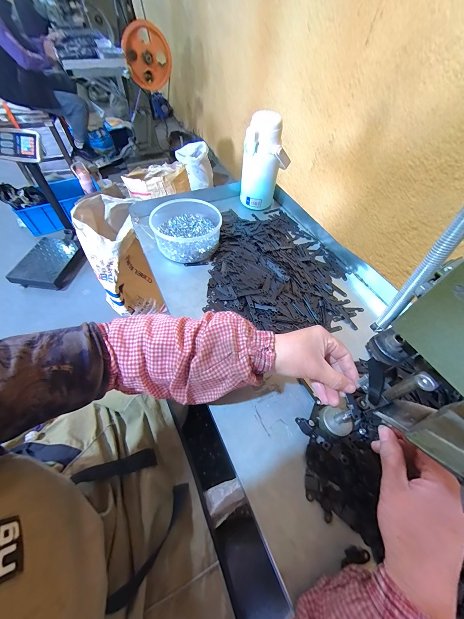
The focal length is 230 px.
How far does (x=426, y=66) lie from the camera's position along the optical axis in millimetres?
789

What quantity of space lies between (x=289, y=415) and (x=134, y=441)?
1.102 feet

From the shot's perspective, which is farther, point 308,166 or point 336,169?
point 308,166

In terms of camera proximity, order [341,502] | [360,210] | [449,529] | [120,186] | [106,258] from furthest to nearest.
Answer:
[120,186] > [360,210] > [106,258] > [341,502] > [449,529]

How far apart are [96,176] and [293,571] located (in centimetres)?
285.8

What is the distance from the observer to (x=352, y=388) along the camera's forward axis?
284 mm

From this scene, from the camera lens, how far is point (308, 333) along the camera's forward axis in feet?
0.963

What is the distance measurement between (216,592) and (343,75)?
1844mm

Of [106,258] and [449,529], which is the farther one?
[106,258]

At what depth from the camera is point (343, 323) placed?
0.439 meters

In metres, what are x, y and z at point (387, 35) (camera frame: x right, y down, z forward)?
(0.633, -1.118, 0.948)

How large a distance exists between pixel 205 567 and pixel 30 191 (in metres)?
2.310

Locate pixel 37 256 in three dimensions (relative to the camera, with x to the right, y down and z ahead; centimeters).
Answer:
(-125.2, -33.9, 149.9)

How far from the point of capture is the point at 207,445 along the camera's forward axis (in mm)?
744

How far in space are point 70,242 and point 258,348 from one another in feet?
6.084

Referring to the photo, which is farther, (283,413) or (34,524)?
(283,413)

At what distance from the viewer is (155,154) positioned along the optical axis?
2.342m

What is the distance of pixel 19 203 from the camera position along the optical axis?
1.584m

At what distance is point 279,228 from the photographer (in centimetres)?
59.8

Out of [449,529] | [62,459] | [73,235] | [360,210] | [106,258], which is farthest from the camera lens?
[73,235]

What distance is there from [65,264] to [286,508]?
1.822 metres

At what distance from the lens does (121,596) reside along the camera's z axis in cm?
29.7

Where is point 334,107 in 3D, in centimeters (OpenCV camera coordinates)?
(54.1, -106.6, 122.9)
